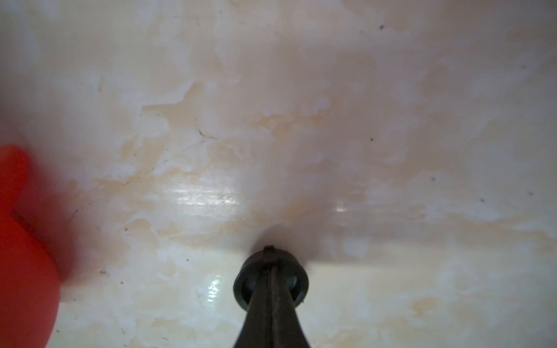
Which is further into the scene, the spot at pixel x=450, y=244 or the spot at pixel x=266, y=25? My answer is the spot at pixel x=450, y=244.
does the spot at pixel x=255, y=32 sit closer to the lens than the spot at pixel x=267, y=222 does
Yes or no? Yes
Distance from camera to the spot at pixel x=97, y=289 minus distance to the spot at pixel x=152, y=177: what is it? By about 27 mm.
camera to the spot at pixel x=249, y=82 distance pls I'd say 77 mm.
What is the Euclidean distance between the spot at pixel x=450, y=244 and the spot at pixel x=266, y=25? I'd say 124 mm.
